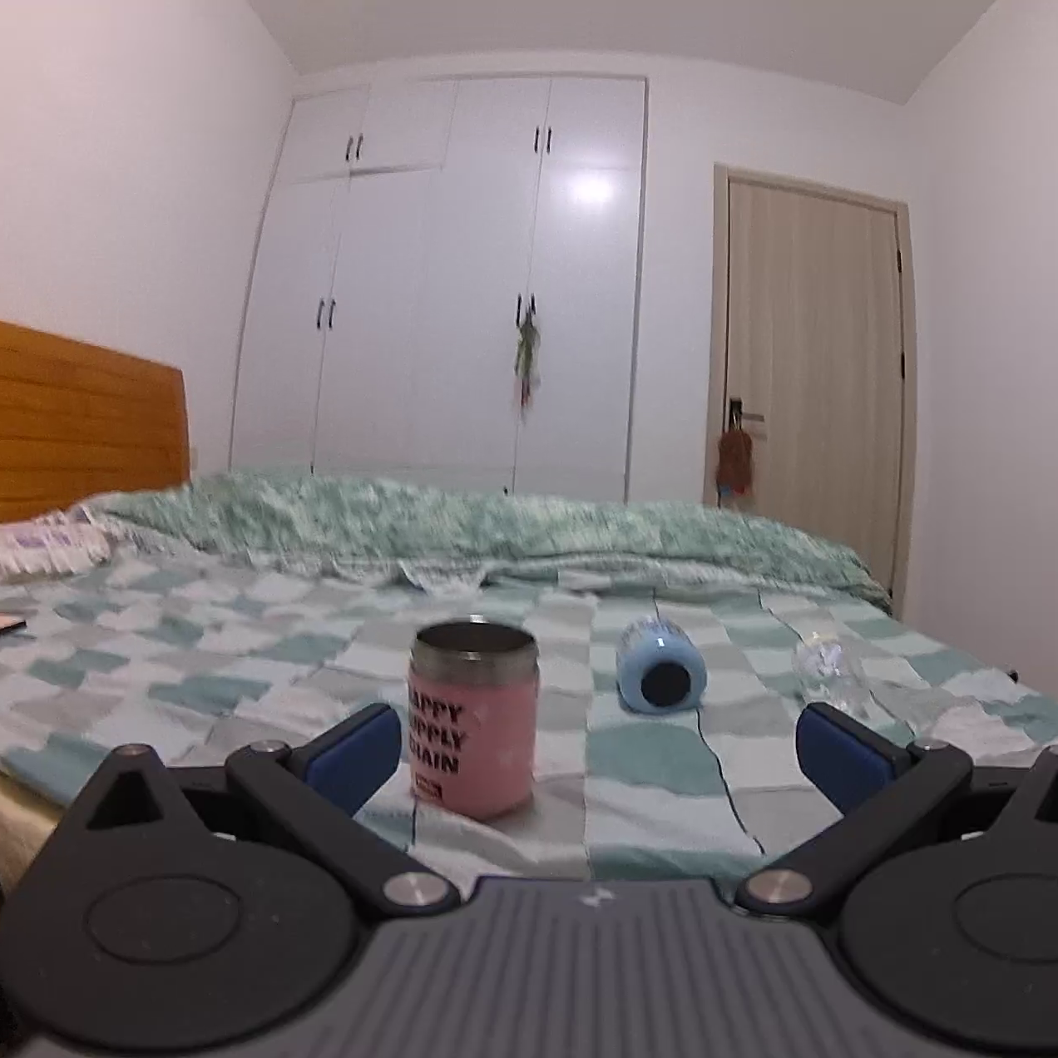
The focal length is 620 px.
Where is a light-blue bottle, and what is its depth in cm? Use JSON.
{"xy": [660, 666], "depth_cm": 55.2}
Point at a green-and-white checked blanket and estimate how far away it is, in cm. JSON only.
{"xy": [189, 655], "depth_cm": 58.3}
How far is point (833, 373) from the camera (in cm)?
236.8
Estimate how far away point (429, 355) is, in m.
2.315
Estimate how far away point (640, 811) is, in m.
0.372
